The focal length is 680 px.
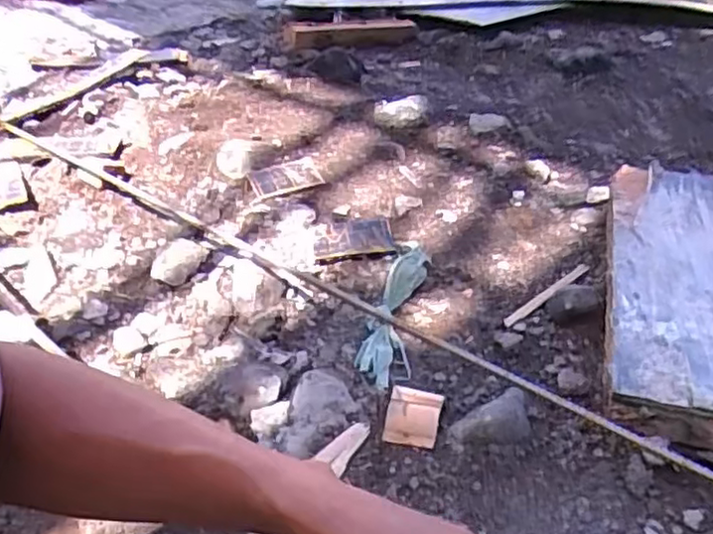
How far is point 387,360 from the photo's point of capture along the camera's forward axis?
0.799 m

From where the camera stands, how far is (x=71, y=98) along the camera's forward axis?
125.3cm

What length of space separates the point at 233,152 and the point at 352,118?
0.748 feet

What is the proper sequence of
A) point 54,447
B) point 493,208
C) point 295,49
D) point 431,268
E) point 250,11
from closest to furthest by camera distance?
point 54,447 < point 431,268 < point 493,208 < point 295,49 < point 250,11

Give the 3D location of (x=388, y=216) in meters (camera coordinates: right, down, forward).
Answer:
(0.048, -0.074, 1.001)

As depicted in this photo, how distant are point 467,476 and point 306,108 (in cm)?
77.4

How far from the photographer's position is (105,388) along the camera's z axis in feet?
1.266

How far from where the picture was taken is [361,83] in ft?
4.362

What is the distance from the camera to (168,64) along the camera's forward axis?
4.674 feet

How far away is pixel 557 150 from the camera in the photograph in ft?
3.796

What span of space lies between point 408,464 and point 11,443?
1.354 feet

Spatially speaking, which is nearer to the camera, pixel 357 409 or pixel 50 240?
pixel 357 409

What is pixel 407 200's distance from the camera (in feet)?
3.380

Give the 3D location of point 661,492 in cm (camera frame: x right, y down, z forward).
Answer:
(28.7, 21.2, 63.7)

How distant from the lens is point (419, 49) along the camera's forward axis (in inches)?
58.15

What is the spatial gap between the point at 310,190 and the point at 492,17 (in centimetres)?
85.8

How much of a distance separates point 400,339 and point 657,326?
28.7cm

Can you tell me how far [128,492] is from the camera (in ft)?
1.217

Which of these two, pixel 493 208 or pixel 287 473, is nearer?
pixel 287 473

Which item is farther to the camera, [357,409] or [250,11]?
[250,11]

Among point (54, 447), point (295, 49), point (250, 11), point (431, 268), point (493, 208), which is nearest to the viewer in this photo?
point (54, 447)

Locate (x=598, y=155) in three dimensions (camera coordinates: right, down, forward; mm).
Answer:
(407, -188, 1142)

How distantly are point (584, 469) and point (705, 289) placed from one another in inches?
10.44
